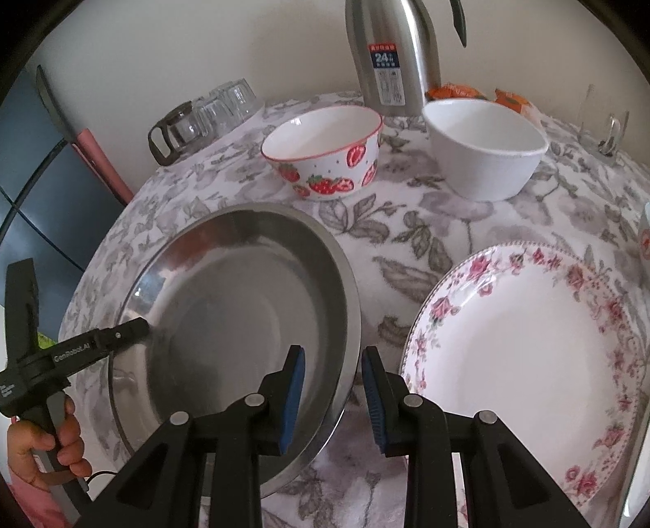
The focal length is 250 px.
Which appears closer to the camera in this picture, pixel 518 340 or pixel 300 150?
pixel 518 340

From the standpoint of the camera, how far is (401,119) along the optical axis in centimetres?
30.3

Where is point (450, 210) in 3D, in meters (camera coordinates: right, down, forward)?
(0.105, -0.047, 0.191)

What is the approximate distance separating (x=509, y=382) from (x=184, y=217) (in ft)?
1.259

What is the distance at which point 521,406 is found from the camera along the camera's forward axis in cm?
9.5

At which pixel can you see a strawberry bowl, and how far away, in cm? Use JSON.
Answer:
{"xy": [326, 157], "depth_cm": 17.8}

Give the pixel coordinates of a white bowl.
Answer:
(485, 145)

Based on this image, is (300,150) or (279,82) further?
(279,82)

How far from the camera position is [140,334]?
0.599 ft

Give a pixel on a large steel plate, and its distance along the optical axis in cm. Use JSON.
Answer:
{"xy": [243, 308], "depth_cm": 18.7}

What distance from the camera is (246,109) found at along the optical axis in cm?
44.4

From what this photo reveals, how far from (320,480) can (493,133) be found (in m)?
0.324

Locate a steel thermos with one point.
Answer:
(391,51)

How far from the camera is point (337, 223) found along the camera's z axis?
214mm

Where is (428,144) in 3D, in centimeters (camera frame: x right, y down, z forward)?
(11.8, -14.1, 25.2)

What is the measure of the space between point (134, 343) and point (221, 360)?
107 mm

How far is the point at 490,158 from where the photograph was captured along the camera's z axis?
0.140m

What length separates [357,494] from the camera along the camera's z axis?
0.096 meters

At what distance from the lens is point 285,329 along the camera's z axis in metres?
0.168

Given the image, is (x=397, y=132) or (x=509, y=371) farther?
(x=397, y=132)

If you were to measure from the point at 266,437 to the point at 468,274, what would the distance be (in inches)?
5.30

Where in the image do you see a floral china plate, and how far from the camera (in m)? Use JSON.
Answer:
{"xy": [531, 358], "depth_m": 0.108}
